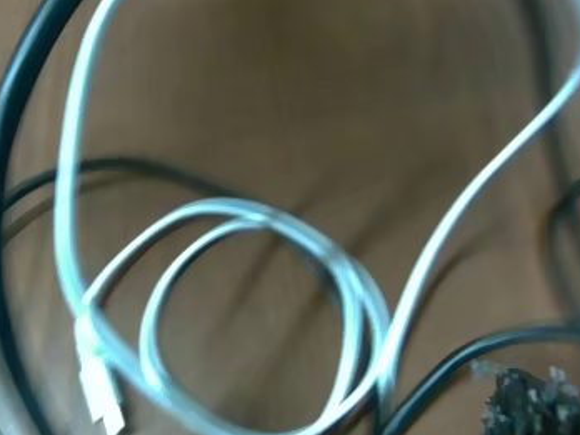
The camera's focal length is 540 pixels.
Prompt: What distance separates the spot at (215, 305) from the camera?
[A] 13 in [B] 4 in [C] 2 in [D] 7 in
Response: D

Prompt: How far off is the spot at (332, 234) from whoever took this picture?
[A] 4 in [B] 8 in
Response: B

Prompt: Please identify which of the spot at (482, 249) and the spot at (95, 302) is nearest the camera.
[A] the spot at (482, 249) [B] the spot at (95, 302)
Response: B

Prompt: If I'm looking through this camera, how far away is the spot at (360, 217)?
[A] 6 in [B] 18 in [C] 12 in [D] 8 in
Response: D

Prompt: What's the distance from my viewpoint to the spot at (452, 340)?
[A] 8 in [B] 5 in [C] 3 in
Response: A

